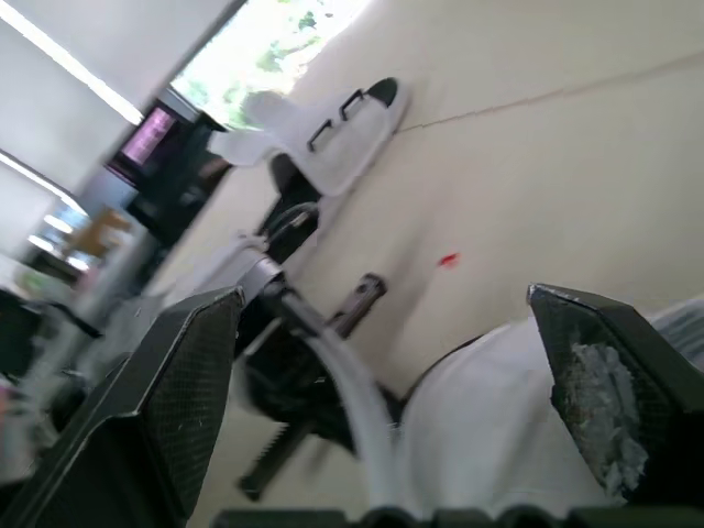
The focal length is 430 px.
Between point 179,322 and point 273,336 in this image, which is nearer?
point 179,322

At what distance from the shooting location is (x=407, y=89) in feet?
1.45

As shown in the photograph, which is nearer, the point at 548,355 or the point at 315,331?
the point at 548,355

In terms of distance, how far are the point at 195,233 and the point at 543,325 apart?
2.140ft

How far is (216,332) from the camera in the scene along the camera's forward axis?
3.37 inches

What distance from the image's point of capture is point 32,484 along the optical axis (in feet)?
0.17

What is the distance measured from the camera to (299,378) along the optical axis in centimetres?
19.8

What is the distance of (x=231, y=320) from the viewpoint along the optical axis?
95 mm

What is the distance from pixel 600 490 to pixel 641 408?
38 millimetres

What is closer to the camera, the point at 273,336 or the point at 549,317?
the point at 549,317

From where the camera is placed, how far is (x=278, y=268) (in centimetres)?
18.4

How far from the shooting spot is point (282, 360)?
0.20m

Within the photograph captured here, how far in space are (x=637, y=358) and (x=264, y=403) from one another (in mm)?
169

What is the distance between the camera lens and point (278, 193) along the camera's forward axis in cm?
48.2

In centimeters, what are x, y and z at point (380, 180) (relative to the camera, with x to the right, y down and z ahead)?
(2.5, -7.8, 39.0)

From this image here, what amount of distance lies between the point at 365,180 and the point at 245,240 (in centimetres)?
24.0

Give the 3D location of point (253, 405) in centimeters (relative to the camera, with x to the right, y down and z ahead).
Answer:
(-4.8, 6.6, 20.7)

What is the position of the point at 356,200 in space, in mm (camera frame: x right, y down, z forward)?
(4, -61, 398)

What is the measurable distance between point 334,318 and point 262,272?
5.1 cm

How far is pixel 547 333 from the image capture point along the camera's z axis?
0.09 metres
